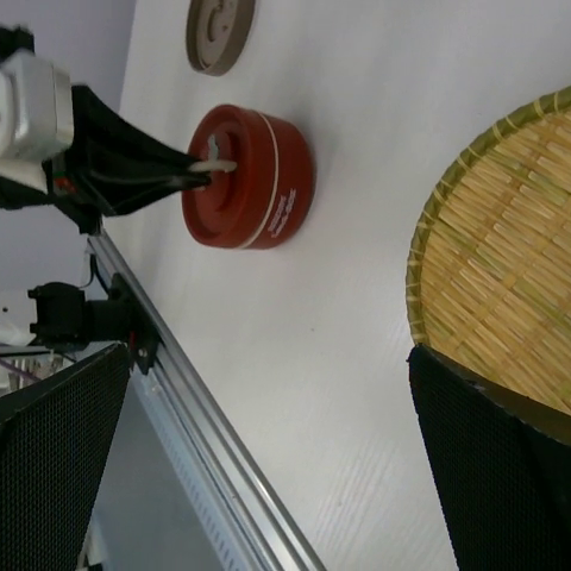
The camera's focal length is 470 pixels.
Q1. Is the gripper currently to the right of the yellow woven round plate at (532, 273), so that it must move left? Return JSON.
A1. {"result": false}

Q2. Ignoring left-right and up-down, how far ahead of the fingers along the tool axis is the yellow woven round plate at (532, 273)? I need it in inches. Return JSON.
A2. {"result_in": 2.8}

